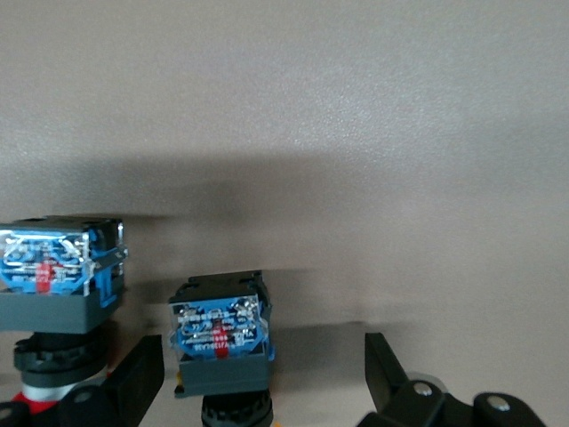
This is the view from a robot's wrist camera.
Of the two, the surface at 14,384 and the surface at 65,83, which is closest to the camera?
The surface at 65,83
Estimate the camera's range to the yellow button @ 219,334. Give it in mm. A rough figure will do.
Roughly 129 mm
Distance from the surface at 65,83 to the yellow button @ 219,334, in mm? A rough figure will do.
Roughly 117 mm
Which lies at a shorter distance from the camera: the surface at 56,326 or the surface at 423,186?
The surface at 56,326
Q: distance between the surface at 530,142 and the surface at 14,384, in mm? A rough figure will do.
Roughly 255 mm
